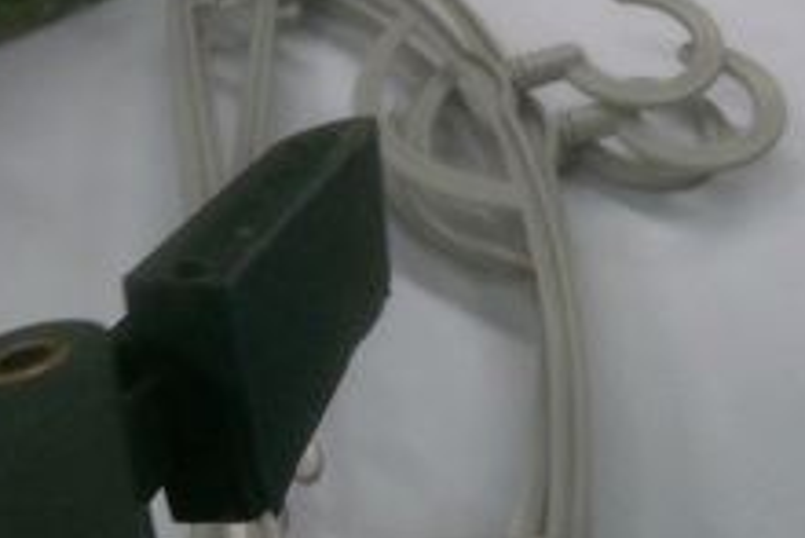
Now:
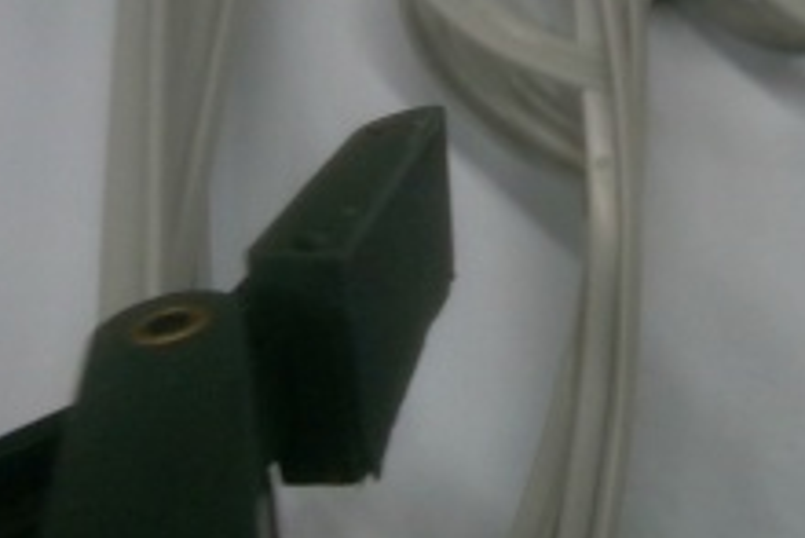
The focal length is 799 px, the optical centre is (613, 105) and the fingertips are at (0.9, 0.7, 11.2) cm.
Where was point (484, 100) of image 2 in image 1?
[447, 235]
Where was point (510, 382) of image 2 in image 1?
[494, 446]
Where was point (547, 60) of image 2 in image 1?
[490, 195]
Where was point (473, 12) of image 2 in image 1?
[431, 171]
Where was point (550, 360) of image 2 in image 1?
[524, 424]
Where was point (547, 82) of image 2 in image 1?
[494, 216]
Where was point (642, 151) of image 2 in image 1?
[569, 253]
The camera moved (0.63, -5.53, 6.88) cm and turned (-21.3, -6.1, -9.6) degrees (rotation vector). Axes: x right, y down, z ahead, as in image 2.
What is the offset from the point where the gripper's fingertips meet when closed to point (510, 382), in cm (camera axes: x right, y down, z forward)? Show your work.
Match in image 1: (494, 446)
Lens distortion: small
With the camera's turn undone = (494, 446) rotated by (21.3, 6.1, 9.6) degrees = (560, 114)
Disparity in y = 114 − 382 = -268 px
Pixels from centre = 114 − 105 = 9 px
Depth = (focal length × move down − pixels from centre × move ahead) ÷ disparity = (799 × (-5.53) − 9 × 6.88) ÷ (-268) = (-4418.47 − 61.92) ÷ (-268) = -4480.39 ÷ (-268) = 16.7 cm
Right of the camera = (x − centre x) × depth ÷ focal length = (510 − 613) × 16.7 ÷ 799 = -2.2 cm
Down from the camera = (y − centre y) × depth ÷ focal length = (382 − 105) × 16.7 ÷ 799 = 5.8 cm
From the fingertips = (right, down, depth) − fingertips = (-2.2, 5.8, 16.7) − (0.9, 0.7, 11.2) = (-3.1, 5.1, 5.5) cm
Between the fingers? no
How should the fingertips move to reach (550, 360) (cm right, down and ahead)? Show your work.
Match in image 1: (524, 424)
Lens distortion: small
With the camera's turn undone = (524, 424) rotated by (21.3, 6.1, 9.6) degrees = (589, 101)
Disparity in y = 101 − 360 = -259 px
Pixels from centre = 101 − 105 = -4 px
Depth = (focal length × move down − pixels from centre × move ahead) ÷ disparity = (799 × (-5.53) − (-4) × 6.88) ÷ (-259) = (-4418.47 − (-27.52)) ÷ (-259) = -4390.95 ÷ (-259) = 17.0 cm
Right of the camera = (x − centre x) × depth ÷ focal length = (550 − 613) × 17.0 ÷ 799 = -1.3 cm
Down from the camera = (y − centre y) × depth ÷ focal length = (360 − 105) × 17.0 ÷ 799 = 5.4 cm
From the fingertips = (right, down, depth) − fingertips = (-1.3, 5.4, 17.0) − (0.9, 0.7, 11.2) = (-2.2, 4.7, 5.8) cm
Between the fingers? no
